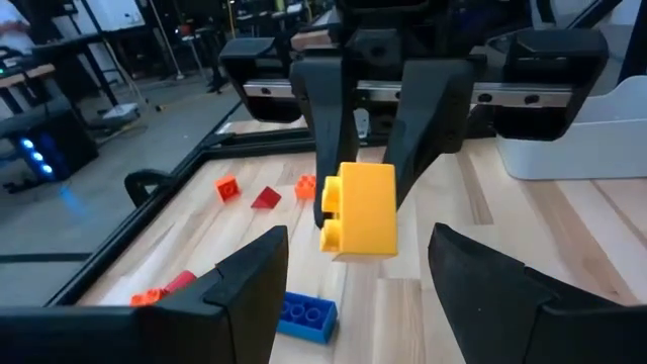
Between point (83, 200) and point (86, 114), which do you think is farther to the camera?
point (86, 114)

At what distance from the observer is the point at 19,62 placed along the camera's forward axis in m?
3.110

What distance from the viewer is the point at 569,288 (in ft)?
0.208

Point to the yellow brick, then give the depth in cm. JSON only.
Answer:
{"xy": [361, 208], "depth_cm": 11.0}

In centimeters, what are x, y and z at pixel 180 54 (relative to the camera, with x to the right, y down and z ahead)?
(-231.5, -207.7, 515.6)

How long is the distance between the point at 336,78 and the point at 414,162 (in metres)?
0.055

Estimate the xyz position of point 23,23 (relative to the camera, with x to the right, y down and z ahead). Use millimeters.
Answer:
(-2968, -1582, 3188)

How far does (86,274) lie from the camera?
0.410 metres

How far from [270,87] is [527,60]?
0.131 meters

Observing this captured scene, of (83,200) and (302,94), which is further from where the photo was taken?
(83,200)

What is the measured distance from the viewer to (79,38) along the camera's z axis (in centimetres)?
378.4

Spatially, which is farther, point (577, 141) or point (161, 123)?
point (161, 123)

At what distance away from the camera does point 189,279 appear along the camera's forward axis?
0.364 meters

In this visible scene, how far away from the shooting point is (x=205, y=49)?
4.908 m

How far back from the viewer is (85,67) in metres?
4.290

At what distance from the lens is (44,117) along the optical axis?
117.43 inches

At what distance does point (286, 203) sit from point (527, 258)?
312 millimetres

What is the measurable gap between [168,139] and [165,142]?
0.089m
